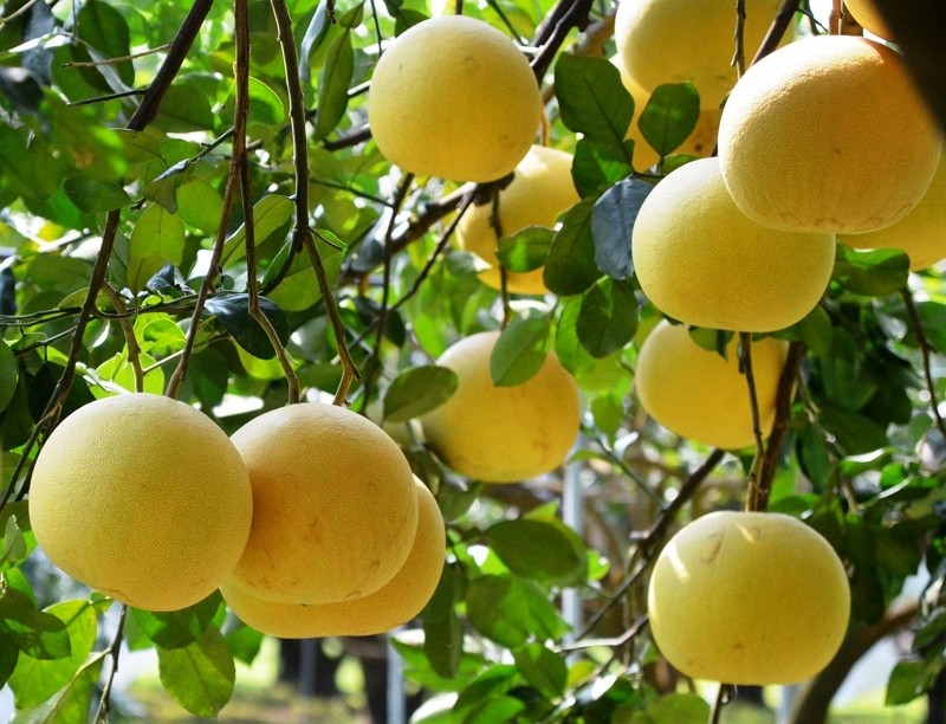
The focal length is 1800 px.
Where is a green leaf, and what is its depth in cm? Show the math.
Location: (335, 84)
Edges: (323, 137), (358, 5)
Size in pixels = √((358 − 323)² + (137 − 5)²) = 137 px
True size ≈ 10.1 cm
Distance from the camera = focal length × true size ÷ size in pixels = 1800 × 10.1 ÷ 137 = 132.7 cm
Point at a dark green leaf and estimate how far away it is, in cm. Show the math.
Location: (58, 670)
Edges: (19, 708), (92, 606)
Size in pixels = √((92 − 19)² + (708 − 606)²) = 125 px
True size ≈ 8.9 cm
Distance from the camera = focal length × true size ÷ size in pixels = 1800 × 8.9 ÷ 125 = 128.2 cm
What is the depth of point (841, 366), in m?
1.58
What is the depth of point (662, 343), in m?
1.45
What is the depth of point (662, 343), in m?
1.45
